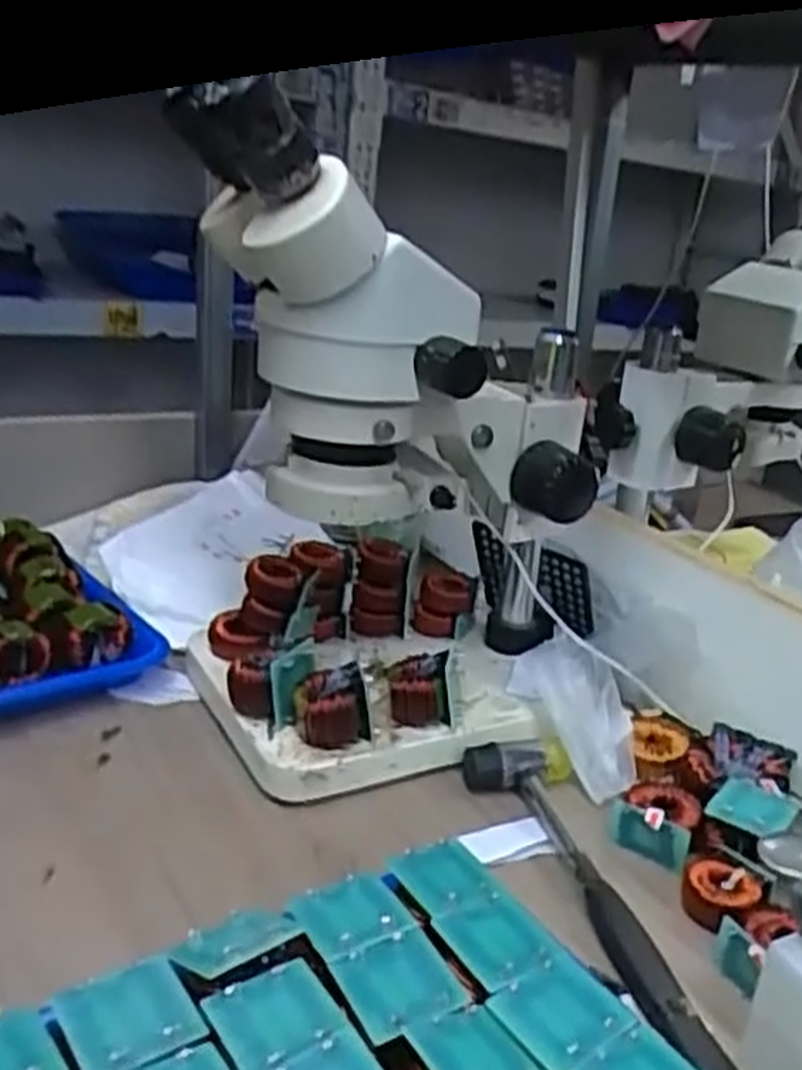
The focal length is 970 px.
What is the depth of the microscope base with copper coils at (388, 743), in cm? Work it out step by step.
Endpoints: (212, 718), (538, 716)
Real span ≈ 22.9 cm
Span in the image = √((538 − 212)² + (718 − 716)²) = 326 px
Distance = focal length × real span ÷ span in the image = 970 × 22.9 ÷ 326 = 68.1 cm
